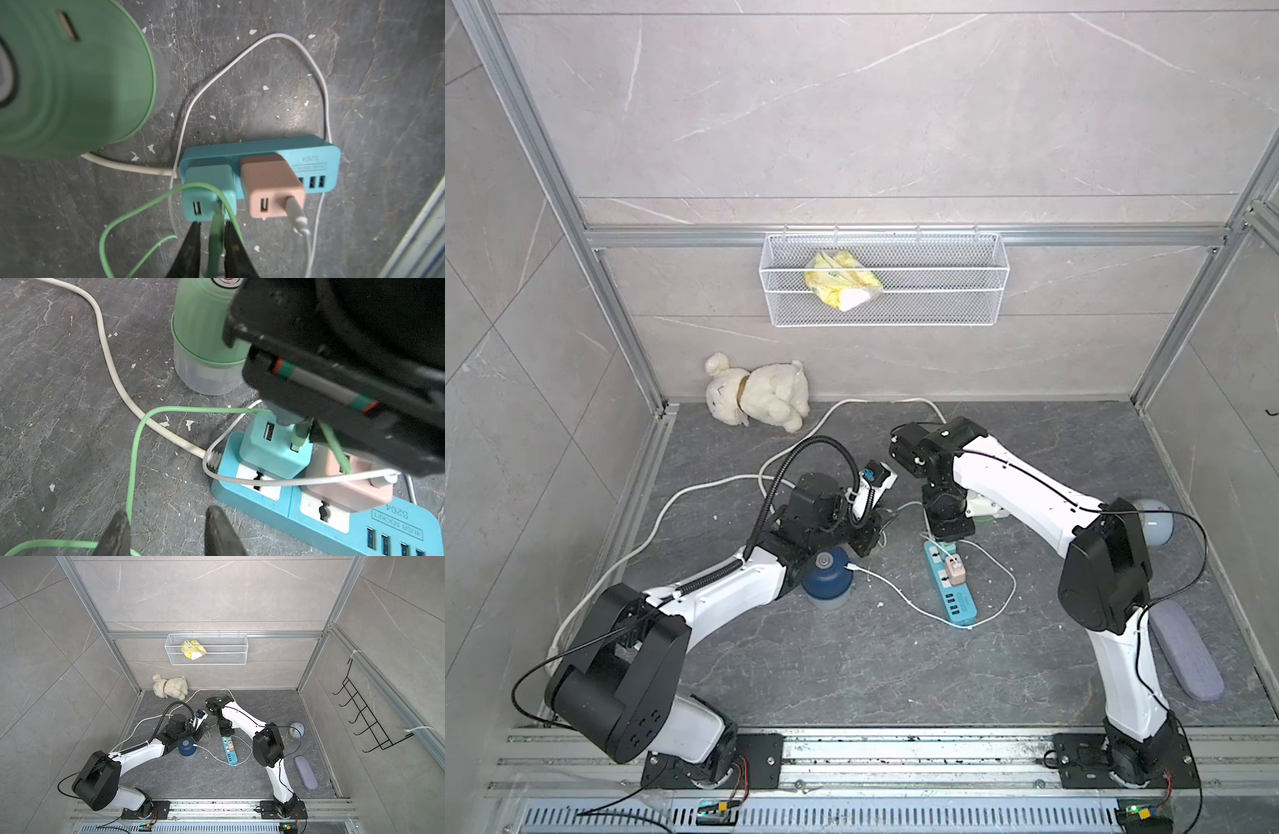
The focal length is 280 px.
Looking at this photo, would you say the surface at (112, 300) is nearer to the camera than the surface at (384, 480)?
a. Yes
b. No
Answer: b
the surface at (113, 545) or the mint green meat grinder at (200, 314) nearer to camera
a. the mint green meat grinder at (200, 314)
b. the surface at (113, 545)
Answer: b
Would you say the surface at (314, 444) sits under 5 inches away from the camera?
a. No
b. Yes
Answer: a
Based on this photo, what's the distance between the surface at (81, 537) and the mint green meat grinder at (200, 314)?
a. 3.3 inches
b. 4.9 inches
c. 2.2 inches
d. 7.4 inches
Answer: d
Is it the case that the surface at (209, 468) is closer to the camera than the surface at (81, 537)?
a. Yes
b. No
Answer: b
